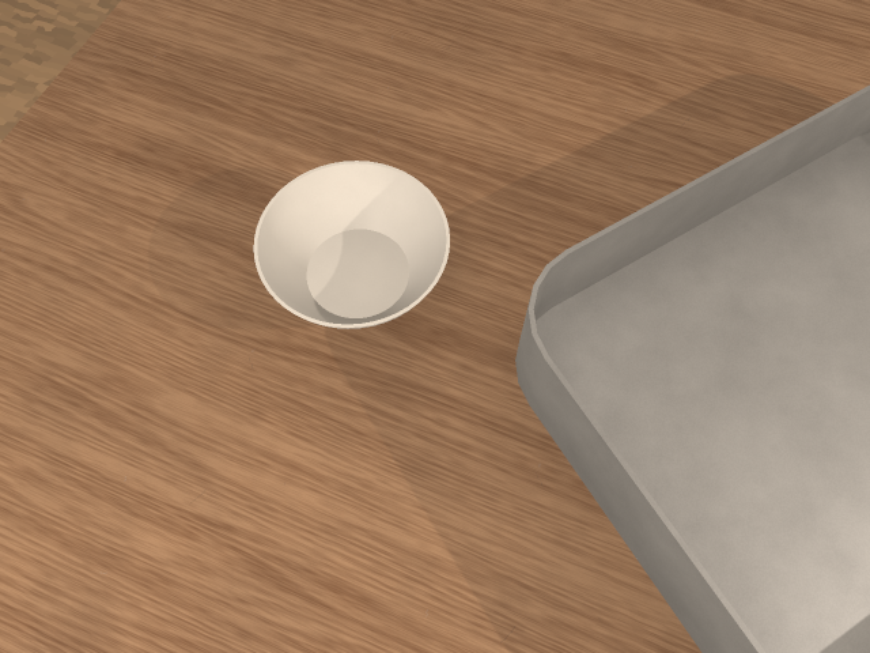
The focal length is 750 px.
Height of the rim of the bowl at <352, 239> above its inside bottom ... 32mm
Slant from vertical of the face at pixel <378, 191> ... 31 deg
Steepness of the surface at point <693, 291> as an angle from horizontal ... 0 deg
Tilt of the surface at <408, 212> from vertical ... 32 deg
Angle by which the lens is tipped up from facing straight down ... 26 deg
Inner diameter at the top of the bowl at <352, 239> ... 93mm
